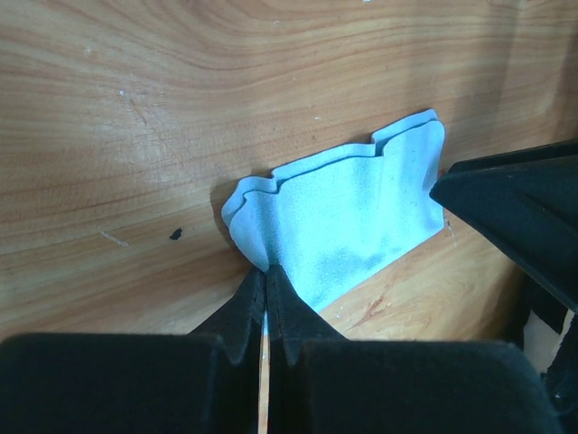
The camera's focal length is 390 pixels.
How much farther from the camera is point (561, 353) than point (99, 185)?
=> 6.4 inches
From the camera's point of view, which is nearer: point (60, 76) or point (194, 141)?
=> Point (60, 76)
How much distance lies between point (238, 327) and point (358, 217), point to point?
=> 4.1 inches
